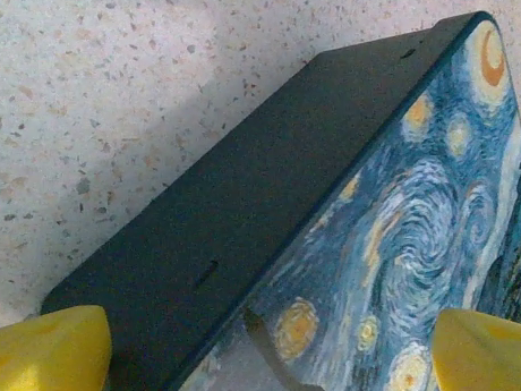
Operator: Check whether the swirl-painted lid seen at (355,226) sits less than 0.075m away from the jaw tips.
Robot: Yes.
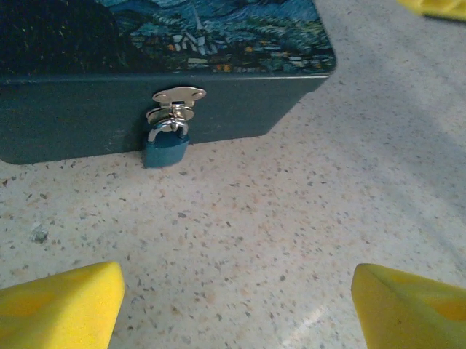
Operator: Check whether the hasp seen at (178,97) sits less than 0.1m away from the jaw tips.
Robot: Yes.
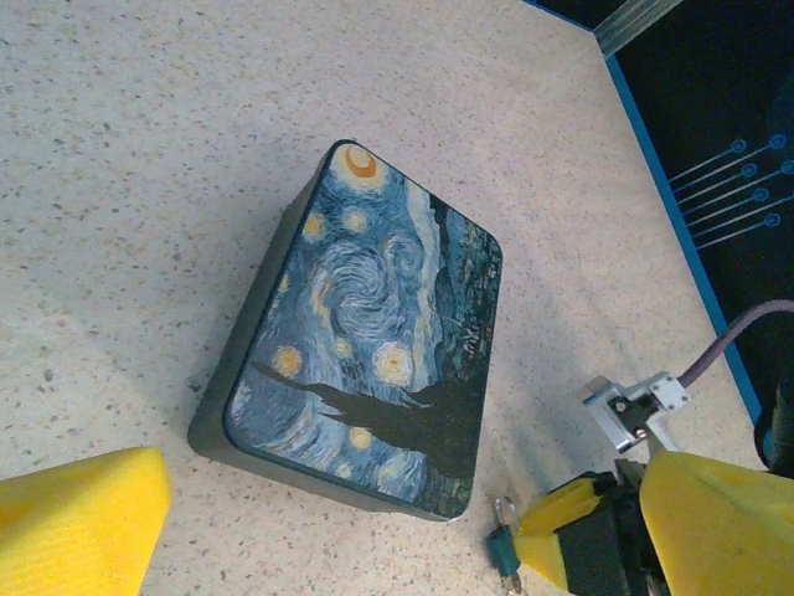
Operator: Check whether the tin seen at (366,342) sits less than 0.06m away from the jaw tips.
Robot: No.
